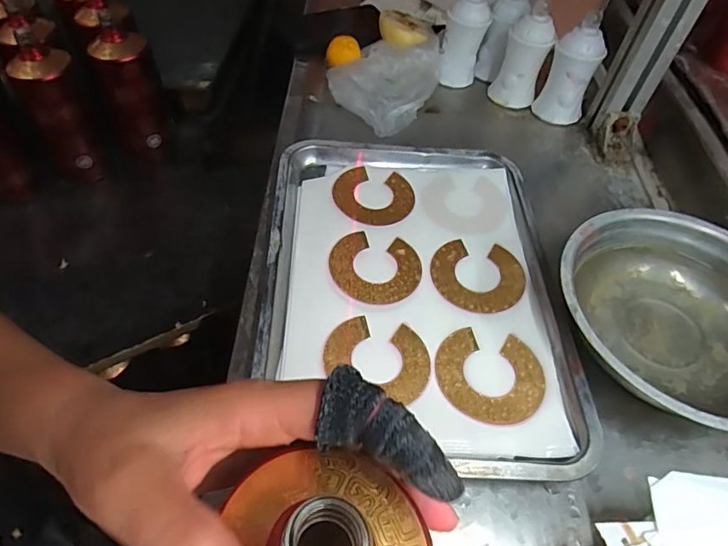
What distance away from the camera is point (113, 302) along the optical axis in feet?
1.96

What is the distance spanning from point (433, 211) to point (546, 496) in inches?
10.67

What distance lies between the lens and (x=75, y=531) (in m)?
0.29

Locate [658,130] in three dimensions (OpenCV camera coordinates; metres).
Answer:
(0.364, -0.177, 0.632)

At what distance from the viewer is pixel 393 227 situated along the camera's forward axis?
1.587 feet

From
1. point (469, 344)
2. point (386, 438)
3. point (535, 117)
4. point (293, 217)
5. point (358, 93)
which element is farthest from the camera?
point (535, 117)

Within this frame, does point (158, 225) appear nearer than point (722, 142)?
No

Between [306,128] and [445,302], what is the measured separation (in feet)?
1.04

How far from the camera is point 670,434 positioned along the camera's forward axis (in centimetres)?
39.3

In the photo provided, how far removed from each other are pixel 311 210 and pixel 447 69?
1.000 feet

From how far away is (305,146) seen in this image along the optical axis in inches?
20.68

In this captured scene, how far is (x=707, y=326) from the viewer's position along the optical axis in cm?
44.5

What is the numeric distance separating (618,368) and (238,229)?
1.627ft

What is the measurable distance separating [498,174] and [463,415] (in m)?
0.27

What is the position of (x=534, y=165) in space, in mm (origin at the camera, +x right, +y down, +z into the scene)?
(199, -126, 588)

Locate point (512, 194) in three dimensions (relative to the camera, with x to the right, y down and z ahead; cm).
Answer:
(15.3, -8.2, 51.6)

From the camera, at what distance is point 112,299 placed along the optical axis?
596mm

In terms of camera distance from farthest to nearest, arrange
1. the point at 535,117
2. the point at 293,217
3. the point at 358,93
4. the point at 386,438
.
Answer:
the point at 535,117 → the point at 358,93 → the point at 293,217 → the point at 386,438

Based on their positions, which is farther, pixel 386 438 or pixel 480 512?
pixel 480 512

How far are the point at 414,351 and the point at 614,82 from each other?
1.334 feet

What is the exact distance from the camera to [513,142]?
616 millimetres

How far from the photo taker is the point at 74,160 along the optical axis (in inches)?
27.40

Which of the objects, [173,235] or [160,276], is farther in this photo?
[173,235]
